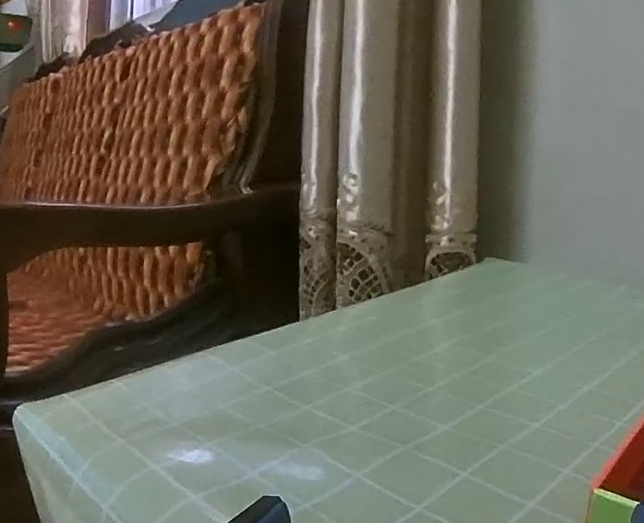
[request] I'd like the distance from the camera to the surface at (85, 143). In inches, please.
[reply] 50.6 inches
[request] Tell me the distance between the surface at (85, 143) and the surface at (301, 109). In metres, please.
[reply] 0.652 metres
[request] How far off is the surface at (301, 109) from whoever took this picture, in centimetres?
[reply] 83.8 centimetres
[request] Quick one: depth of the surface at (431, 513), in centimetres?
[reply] 25.4 centimetres
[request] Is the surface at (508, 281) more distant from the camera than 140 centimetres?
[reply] no
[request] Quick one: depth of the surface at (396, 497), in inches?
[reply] 10.5 inches
